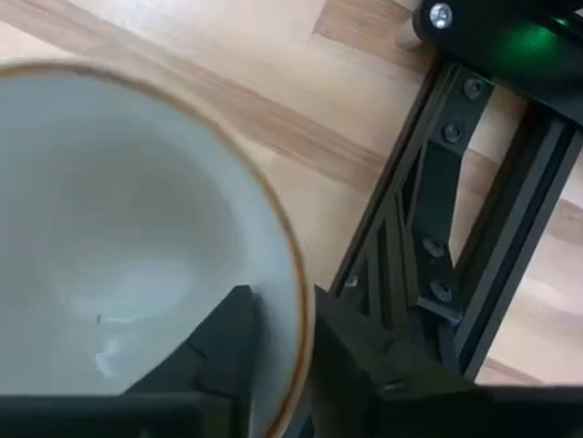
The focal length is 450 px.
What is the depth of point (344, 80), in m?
0.203
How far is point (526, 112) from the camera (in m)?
0.215
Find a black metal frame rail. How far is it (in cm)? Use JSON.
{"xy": [438, 301], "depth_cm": 14.8}
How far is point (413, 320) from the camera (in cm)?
14.7
